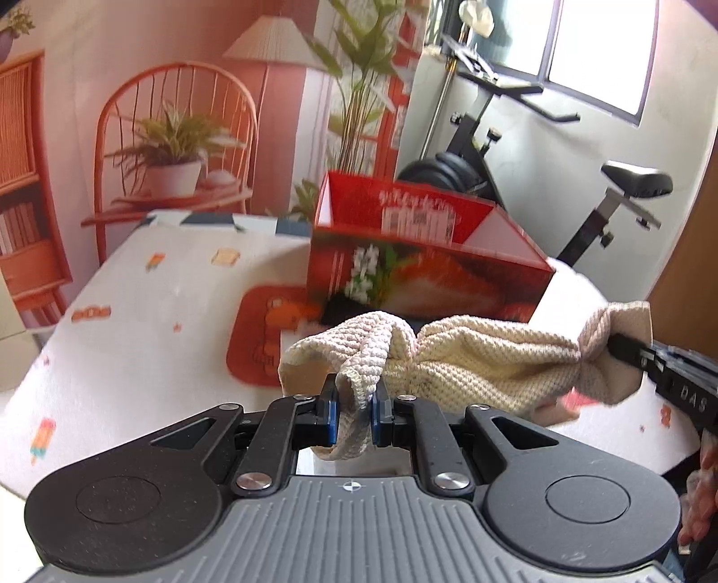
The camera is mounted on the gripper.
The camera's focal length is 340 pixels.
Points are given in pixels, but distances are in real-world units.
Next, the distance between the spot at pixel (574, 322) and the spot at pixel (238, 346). 56.3 cm
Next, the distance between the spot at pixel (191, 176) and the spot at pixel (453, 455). 84.7 cm
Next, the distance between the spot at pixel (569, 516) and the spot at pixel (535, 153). 145.3 cm
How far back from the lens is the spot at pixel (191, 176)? 71.7 cm
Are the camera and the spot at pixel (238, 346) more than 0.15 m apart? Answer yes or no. Yes
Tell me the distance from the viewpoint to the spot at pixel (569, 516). 4.2 cm
